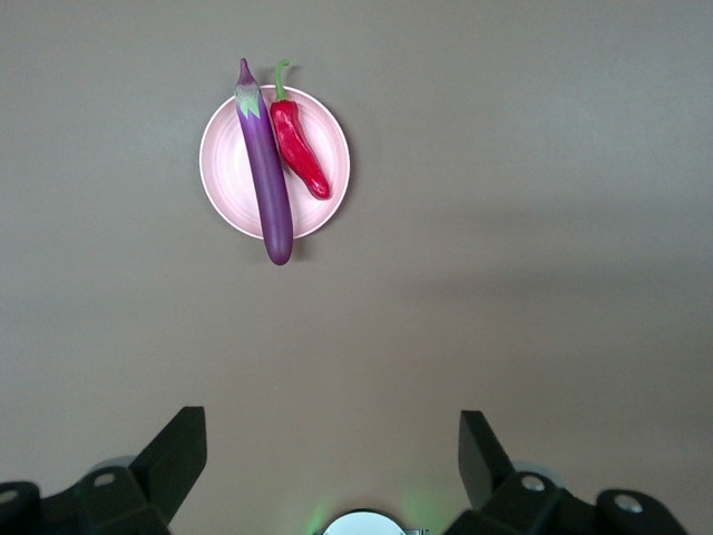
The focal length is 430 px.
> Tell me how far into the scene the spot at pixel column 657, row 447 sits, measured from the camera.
About 67.3 centimeters from the camera.
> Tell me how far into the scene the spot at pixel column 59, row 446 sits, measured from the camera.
About 70.2 centimeters from the camera.
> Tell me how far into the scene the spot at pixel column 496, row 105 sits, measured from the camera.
About 56.0 centimeters from the camera.
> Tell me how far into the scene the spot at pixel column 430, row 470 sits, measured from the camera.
About 69.4 centimeters from the camera.
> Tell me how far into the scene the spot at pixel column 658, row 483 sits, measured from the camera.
About 68.8 centimeters from the camera.
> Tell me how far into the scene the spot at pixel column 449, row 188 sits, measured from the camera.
About 58.7 centimeters from the camera.
